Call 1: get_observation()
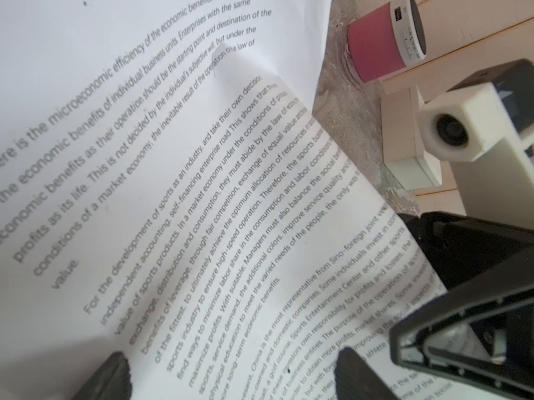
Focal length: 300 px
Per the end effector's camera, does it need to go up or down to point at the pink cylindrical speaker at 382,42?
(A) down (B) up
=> B
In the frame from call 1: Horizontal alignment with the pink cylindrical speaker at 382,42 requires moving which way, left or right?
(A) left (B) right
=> B
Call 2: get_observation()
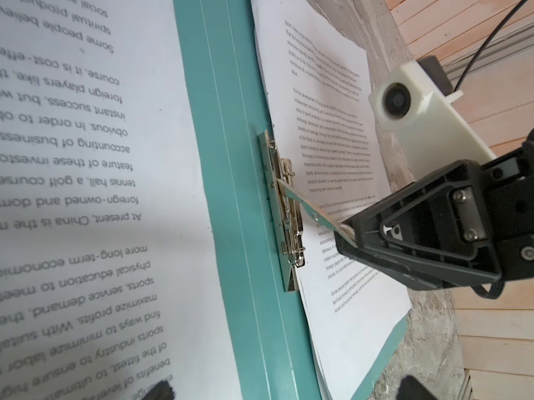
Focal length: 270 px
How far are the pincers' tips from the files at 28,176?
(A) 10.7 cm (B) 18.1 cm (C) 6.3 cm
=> A
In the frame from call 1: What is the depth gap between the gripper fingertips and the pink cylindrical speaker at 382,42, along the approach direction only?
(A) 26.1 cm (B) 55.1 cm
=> A
